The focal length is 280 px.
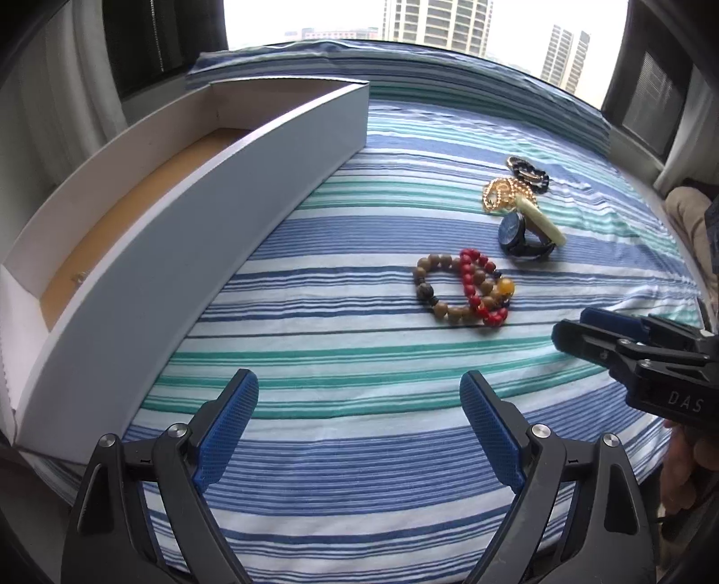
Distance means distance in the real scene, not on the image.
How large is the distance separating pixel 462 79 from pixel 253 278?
638mm

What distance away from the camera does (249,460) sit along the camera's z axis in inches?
5.77

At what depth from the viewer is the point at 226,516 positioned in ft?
0.398

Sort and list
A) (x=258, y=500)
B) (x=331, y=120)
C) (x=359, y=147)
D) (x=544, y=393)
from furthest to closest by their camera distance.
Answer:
(x=359, y=147)
(x=331, y=120)
(x=544, y=393)
(x=258, y=500)

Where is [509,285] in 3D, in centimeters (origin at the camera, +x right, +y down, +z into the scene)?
(13.3, -1.0, 21.5)

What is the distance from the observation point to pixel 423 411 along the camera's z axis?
0.171 m

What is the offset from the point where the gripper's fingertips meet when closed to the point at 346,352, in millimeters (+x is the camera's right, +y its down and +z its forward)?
(-7, 5, 62)

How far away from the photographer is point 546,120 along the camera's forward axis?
1.641 feet

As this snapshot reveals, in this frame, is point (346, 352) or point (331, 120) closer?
point (346, 352)

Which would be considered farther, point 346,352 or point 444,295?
point 444,295

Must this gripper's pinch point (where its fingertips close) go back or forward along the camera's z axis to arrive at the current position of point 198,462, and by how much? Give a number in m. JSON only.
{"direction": "back", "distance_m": 0.071}

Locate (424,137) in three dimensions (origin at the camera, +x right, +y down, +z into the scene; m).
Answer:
(0.111, -0.260, 0.390)

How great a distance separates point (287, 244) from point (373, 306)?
0.332 ft

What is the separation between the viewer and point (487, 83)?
0.461 metres

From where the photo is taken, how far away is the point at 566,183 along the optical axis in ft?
1.185

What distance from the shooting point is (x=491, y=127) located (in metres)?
0.458

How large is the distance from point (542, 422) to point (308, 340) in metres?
0.192

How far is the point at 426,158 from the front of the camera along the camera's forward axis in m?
0.345

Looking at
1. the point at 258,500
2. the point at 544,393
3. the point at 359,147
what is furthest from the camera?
the point at 359,147

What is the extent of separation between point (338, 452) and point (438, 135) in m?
0.473

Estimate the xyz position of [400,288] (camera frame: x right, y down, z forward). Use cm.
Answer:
(3.6, -0.7, 22.4)

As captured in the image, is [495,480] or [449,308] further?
[449,308]

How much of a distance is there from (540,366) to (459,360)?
0.243 feet

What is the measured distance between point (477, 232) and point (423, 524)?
26.8 cm

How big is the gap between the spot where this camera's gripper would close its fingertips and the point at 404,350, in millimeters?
74

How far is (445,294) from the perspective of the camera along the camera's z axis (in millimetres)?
223

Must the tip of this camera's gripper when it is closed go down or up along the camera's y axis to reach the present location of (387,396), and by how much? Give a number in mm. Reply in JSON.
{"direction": "down", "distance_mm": 32}
